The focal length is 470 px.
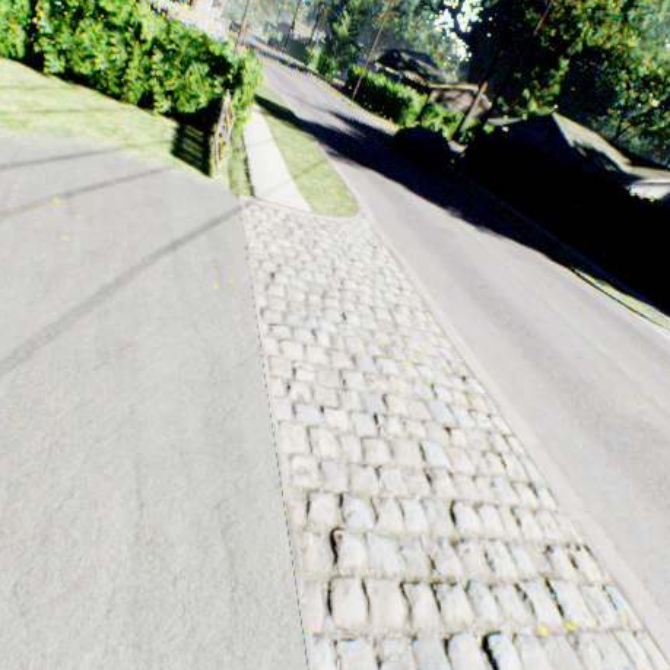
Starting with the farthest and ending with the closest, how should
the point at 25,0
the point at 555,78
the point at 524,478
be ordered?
the point at 555,78 → the point at 25,0 → the point at 524,478

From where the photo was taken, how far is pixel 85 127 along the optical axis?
8.95 meters

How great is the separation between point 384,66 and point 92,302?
70728mm

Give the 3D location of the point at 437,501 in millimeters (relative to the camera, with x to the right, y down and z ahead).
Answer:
(917, 1517, 4464)

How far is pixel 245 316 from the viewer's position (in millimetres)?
5774

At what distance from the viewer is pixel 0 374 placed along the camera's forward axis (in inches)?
140

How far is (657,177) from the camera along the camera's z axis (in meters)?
37.1

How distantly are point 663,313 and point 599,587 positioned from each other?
50.7ft

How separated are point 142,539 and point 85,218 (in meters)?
4.72

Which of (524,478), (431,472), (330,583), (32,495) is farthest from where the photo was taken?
(524,478)

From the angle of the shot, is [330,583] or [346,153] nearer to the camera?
[330,583]

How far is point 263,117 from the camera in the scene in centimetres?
1771

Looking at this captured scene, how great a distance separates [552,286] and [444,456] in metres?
10.4

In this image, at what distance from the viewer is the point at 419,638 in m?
3.34

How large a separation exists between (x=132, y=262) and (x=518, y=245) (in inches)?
584

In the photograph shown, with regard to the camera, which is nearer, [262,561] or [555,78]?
[262,561]

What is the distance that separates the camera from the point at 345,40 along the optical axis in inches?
3063

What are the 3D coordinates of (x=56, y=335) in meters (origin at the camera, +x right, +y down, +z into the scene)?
(-2.59, -0.01, 4.14)

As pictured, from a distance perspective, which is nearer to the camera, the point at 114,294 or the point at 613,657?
the point at 613,657

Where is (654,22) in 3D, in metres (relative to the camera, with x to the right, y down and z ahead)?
(44.59, -44.08, 66.97)

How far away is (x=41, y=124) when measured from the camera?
813 centimetres

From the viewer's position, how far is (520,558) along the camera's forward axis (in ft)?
14.2

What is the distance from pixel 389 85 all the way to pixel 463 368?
44.1 meters
